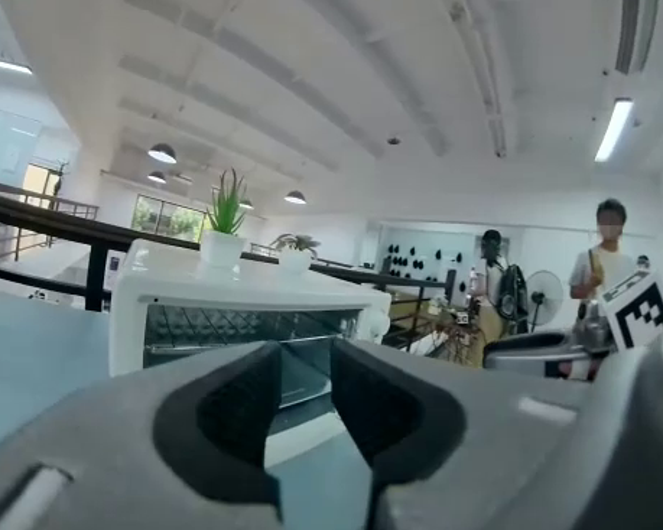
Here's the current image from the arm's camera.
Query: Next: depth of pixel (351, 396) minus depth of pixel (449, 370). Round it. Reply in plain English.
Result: The camera's distance to pixel (351, 396) is greater than its distance to pixel (449, 370) by 3 cm.
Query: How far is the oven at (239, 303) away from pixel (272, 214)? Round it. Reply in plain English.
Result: Measured point to point, the oven at (239, 303) and pixel (272, 214) are 589 cm apart.
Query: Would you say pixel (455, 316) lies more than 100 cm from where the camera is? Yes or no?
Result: yes
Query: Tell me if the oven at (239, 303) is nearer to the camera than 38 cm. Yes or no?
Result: yes
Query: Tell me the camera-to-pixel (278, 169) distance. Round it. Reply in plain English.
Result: The range from the camera to pixel (278, 169) is 499 cm.
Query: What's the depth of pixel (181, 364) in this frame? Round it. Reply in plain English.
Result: From where the picture was taken, pixel (181, 364) is about 7 cm away.
